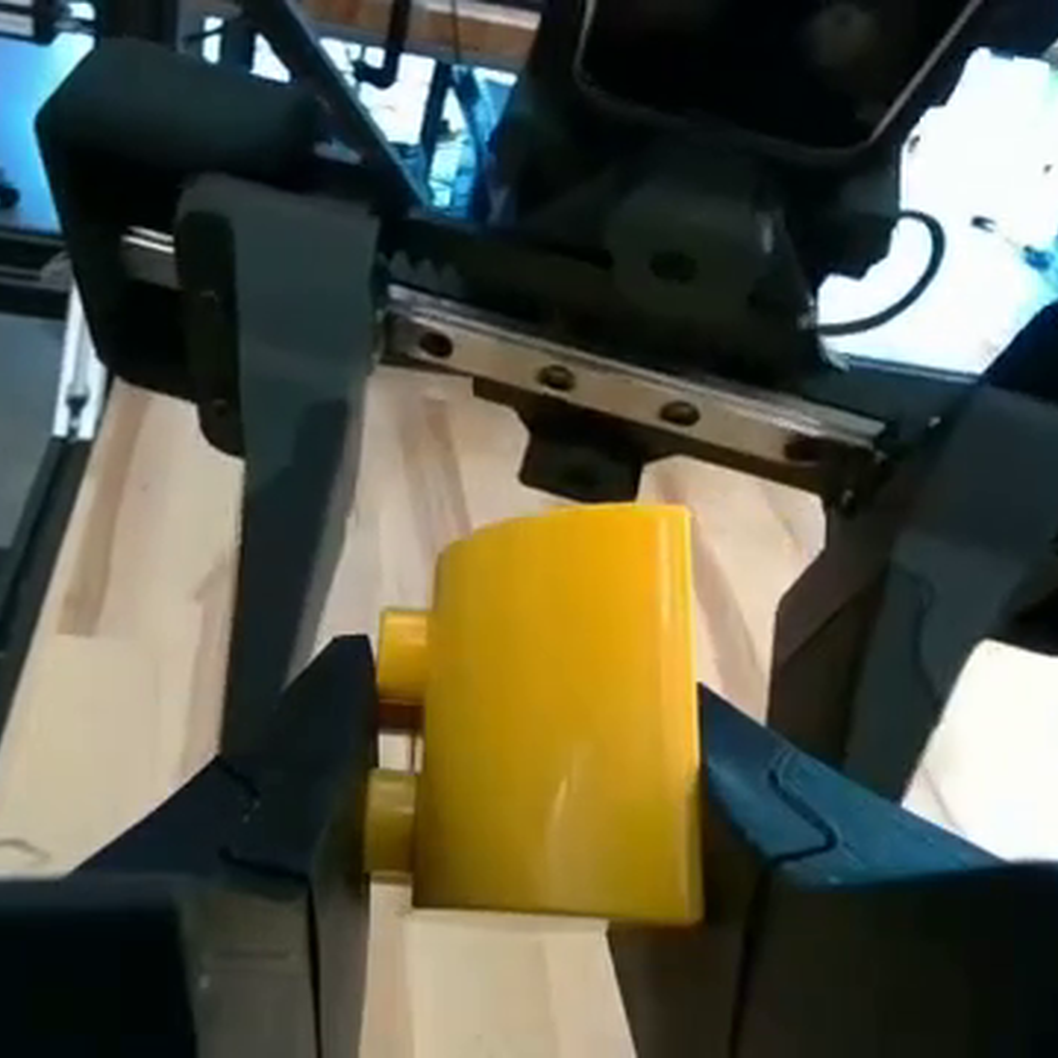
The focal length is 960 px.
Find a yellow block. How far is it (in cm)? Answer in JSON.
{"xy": [556, 715], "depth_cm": 7.2}
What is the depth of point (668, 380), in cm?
14.8
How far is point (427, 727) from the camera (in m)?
0.082
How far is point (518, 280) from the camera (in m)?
0.147
